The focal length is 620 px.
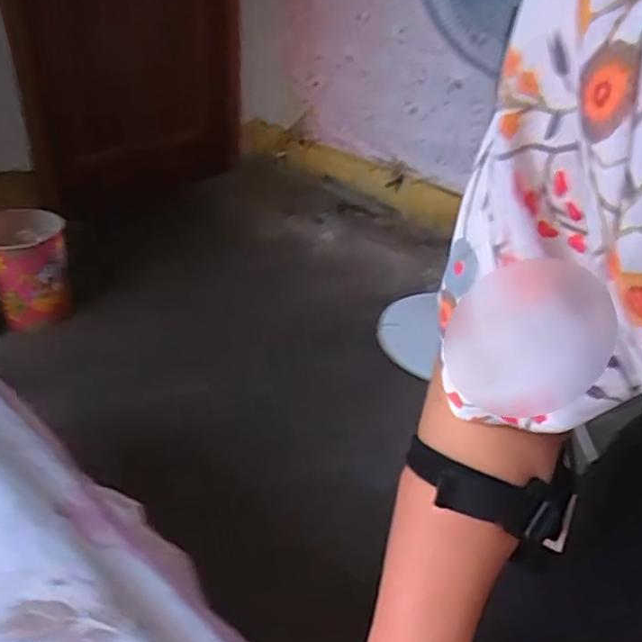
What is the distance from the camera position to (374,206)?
2863 millimetres

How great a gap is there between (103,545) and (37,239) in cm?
133.7

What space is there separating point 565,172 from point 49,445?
2.188ft

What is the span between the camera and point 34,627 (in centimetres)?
47.7

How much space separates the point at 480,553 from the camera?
1.146 ft

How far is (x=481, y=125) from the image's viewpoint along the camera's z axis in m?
2.506

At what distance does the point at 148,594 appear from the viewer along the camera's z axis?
1.808 feet

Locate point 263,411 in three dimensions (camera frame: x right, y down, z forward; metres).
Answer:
(-0.162, 0.255, 1.734)

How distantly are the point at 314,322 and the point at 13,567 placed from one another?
1480 millimetres

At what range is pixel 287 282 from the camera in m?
2.092

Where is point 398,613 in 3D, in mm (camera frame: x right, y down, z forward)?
(44, 169, 353)

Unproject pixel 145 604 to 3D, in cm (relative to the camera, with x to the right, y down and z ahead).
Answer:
(-15.4, 24.9, 53.5)

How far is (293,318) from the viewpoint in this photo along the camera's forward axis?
1.997m

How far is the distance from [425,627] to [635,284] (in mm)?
238

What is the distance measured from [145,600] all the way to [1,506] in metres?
0.165

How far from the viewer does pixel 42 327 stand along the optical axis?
1.818 m

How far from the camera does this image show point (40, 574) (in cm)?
52.1
